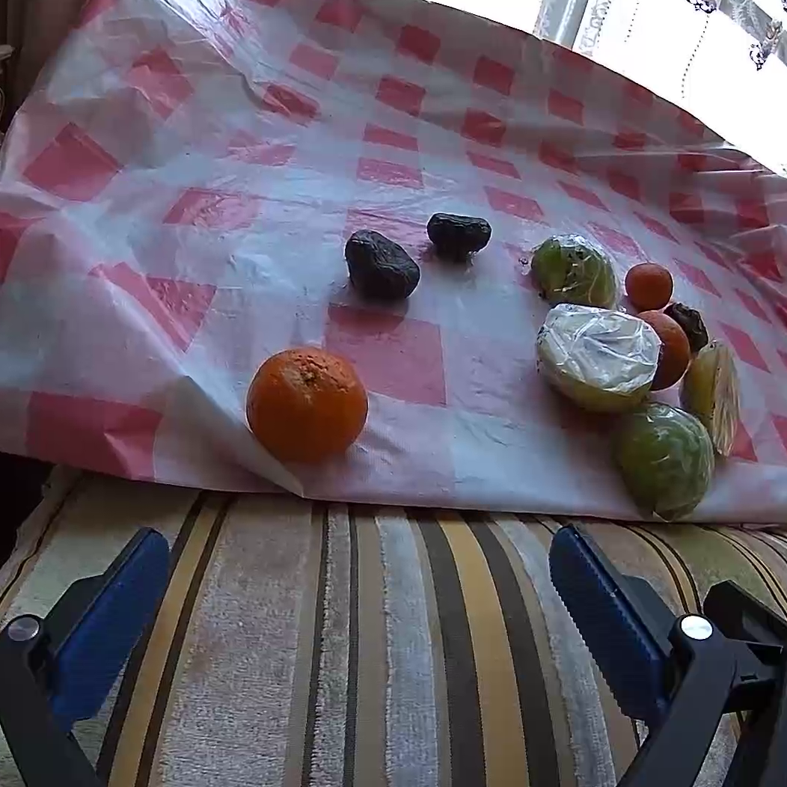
Question: Can you tell whether the dark fruit @ column 381, row 268 is broader than 8.4 centimetres?
Answer: no

Question: Measure the width of the orange @ column 306, row 400 from the image. Report lengths in cm.
Answer: 4.1

Question: Which is farther from the spot the photo was taken from, the green fruit @ column 663, row 454 or the dark fruit @ column 381, row 268?
Answer: dark fruit

